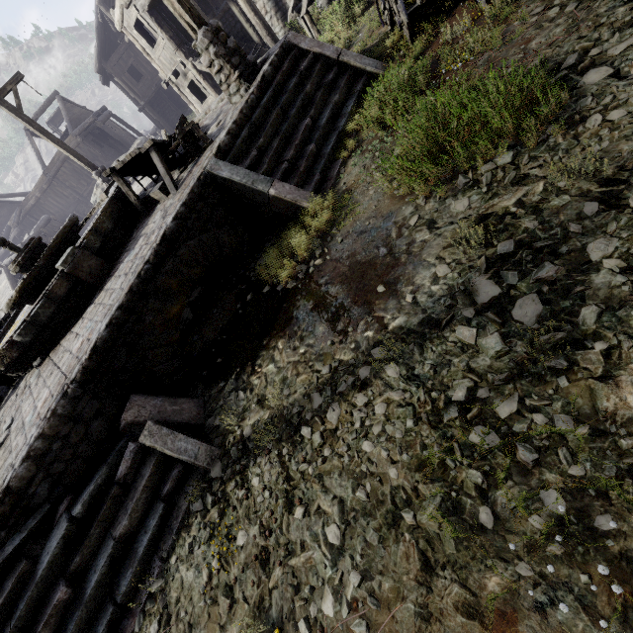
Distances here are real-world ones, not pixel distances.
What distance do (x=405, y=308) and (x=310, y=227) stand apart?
2434mm

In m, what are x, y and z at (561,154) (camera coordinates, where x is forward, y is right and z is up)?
(3.17, 2.45, 1.62)

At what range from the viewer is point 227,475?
3912 millimetres

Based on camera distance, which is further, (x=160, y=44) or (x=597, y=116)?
(x=160, y=44)

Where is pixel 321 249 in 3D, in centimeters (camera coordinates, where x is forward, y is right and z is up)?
(495, 9, 104)

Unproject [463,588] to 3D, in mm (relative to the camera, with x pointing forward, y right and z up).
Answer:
(2092, 971, -1801)

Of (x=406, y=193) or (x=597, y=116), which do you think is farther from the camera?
(x=406, y=193)

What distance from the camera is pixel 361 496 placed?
109 inches

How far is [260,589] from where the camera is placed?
9.73 ft

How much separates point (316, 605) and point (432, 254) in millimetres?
3482

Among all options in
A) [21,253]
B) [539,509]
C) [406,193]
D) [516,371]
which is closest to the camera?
[539,509]

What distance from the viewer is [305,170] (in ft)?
19.3

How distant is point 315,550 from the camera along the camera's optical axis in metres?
2.82

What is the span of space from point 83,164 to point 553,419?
17.2 metres

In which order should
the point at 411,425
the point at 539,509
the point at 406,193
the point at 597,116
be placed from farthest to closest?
the point at 406,193 → the point at 597,116 → the point at 411,425 → the point at 539,509

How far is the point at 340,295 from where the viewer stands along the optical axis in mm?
4227

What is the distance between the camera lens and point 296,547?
295cm

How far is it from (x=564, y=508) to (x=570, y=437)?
1.51 ft

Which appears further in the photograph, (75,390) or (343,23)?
(343,23)

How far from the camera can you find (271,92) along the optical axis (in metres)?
6.34

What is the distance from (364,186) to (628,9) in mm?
3382

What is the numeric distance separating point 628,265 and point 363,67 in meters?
6.58

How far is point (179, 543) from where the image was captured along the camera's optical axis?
154 inches
